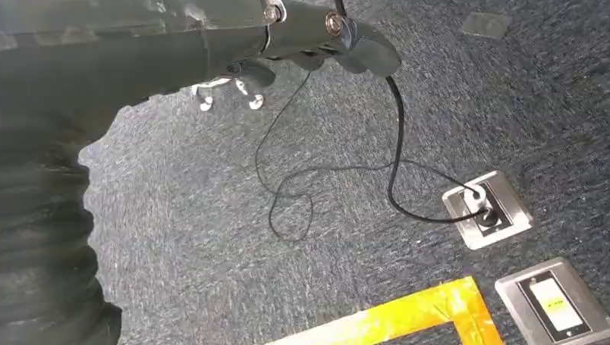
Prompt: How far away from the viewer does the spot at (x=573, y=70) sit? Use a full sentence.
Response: As far as I can tell, the spot at (x=573, y=70) is 566 mm from the camera.

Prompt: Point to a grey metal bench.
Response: I can't tell, because I don't see any grey metal bench.

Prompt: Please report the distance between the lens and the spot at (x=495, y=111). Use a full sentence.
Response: The spot at (x=495, y=111) has a depth from the camera of 610 mm.

